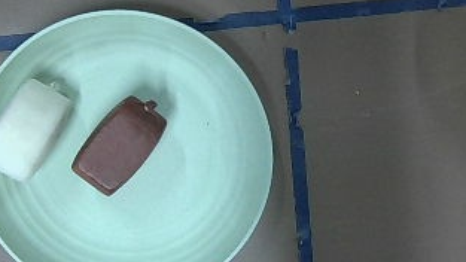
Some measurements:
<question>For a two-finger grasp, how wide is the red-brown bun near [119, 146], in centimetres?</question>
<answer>3.8</answer>
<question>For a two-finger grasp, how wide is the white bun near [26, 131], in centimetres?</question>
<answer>3.8</answer>
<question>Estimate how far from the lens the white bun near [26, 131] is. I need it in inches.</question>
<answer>17.3</answer>
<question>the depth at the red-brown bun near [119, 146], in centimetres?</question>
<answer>43.8</answer>
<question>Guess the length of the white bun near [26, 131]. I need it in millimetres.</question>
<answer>65</answer>
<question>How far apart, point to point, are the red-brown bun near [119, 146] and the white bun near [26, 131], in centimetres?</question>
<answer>6.0</answer>
